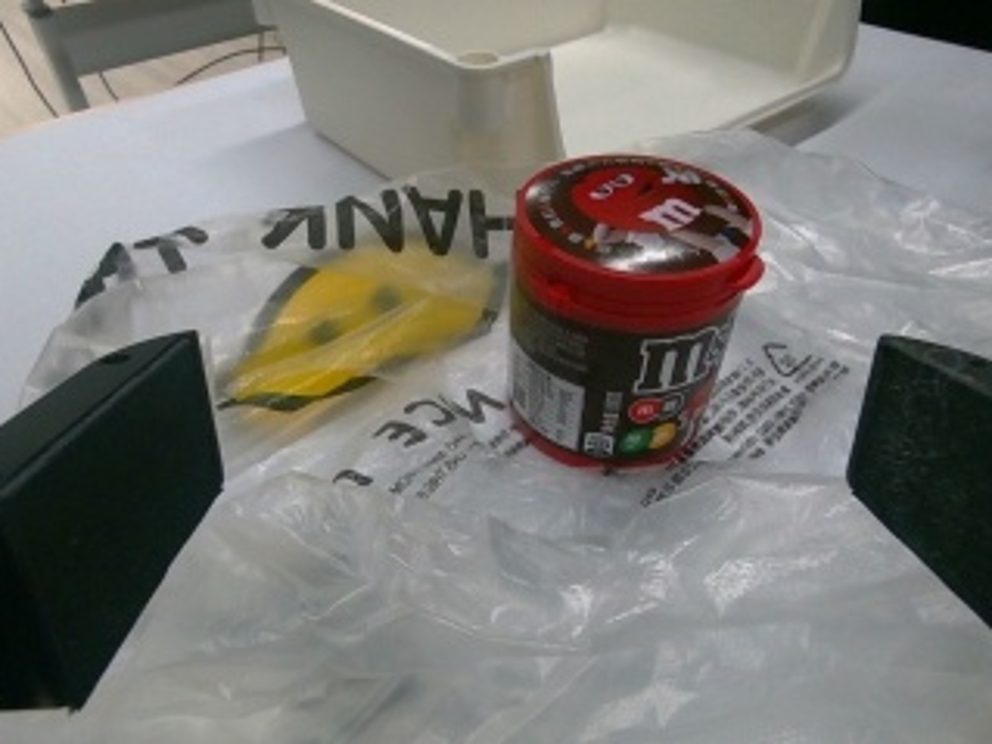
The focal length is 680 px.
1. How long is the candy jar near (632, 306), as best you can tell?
90 millimeters
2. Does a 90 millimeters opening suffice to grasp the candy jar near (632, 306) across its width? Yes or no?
yes
